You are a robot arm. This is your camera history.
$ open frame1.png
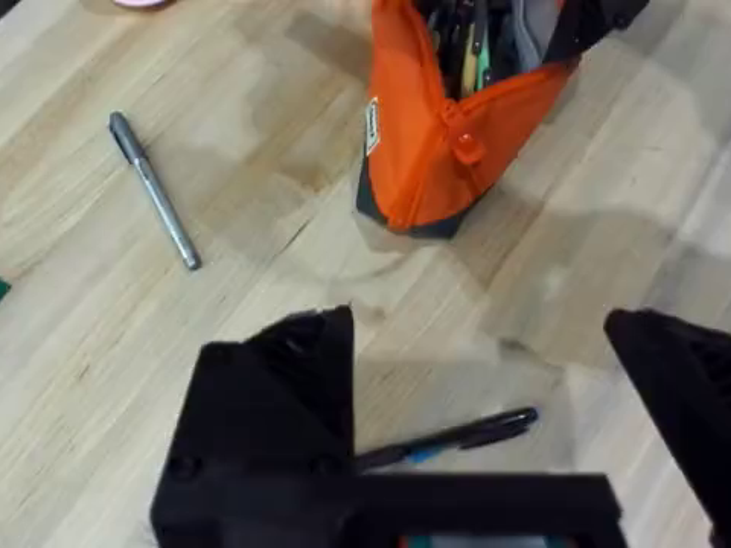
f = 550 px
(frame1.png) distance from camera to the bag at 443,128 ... 33.3 cm
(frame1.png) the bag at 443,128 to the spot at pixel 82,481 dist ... 32.2 cm
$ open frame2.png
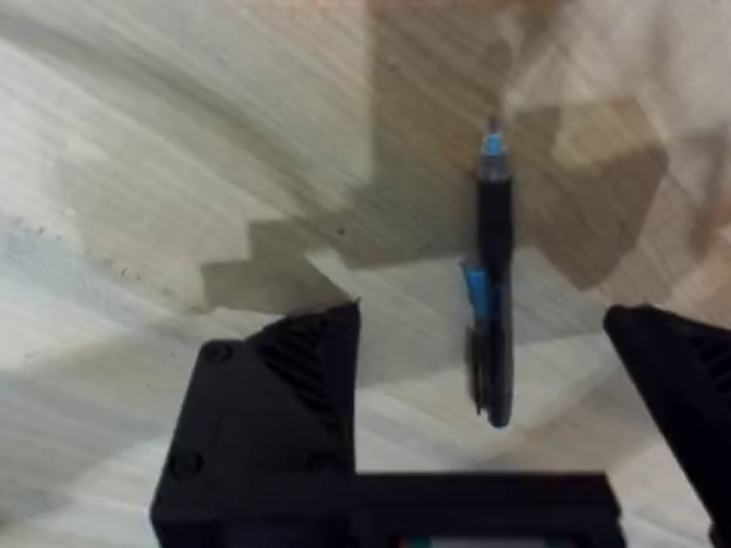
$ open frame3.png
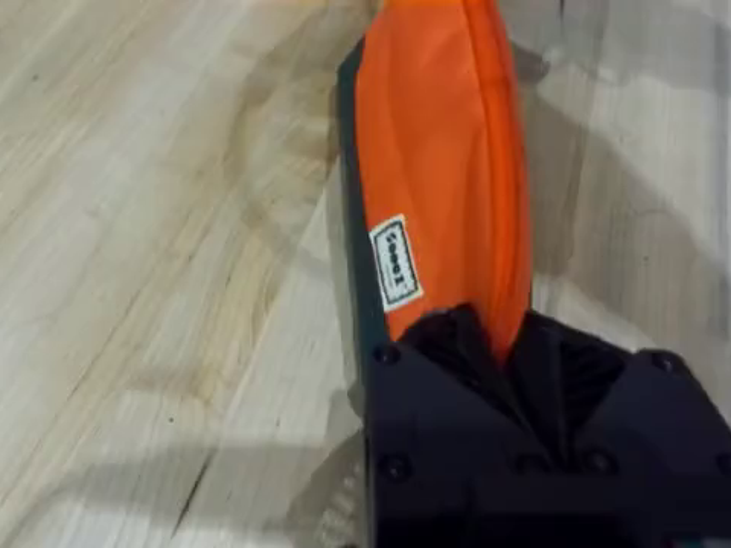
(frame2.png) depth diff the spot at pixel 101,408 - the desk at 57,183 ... 5.6 cm
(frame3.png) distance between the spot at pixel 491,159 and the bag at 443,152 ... 1.8 cm
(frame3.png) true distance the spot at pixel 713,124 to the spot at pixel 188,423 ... 36.5 cm
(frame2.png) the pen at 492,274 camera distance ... 19.6 cm
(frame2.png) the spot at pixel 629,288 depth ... 22.3 cm
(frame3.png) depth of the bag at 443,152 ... 18.9 cm
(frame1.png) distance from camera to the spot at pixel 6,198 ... 41.2 cm
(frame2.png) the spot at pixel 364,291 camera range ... 20.0 cm
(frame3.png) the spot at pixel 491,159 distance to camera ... 17.8 cm
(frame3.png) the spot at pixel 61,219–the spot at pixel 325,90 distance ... 16.4 cm
